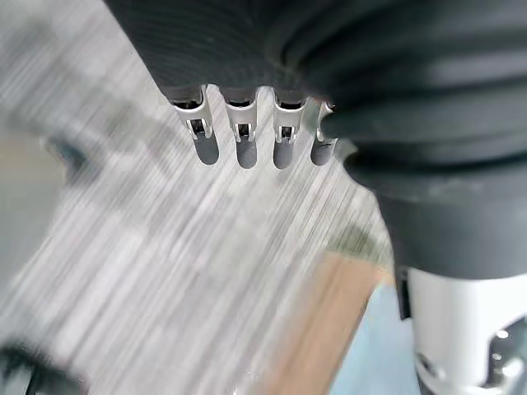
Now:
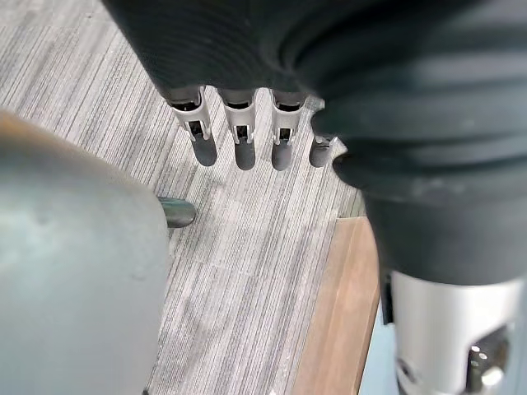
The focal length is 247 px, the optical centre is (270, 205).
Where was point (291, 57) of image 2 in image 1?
on the gripper
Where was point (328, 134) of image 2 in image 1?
on the gripper
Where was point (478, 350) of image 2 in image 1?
moved
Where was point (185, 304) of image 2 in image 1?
[176, 305]
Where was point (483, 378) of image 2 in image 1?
on the gripper
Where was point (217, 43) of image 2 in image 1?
on the gripper
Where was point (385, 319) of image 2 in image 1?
on the gripper
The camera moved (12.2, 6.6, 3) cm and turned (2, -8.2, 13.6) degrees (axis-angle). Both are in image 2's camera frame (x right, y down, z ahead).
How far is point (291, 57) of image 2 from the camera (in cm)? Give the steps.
In image 1: it moves with the camera, so can't triangulate
Depth by eye ≈ 6.0 cm
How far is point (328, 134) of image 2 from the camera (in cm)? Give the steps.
In image 1: it moves with the camera, so can't triangulate
Depth by eye ≈ 6.4 cm
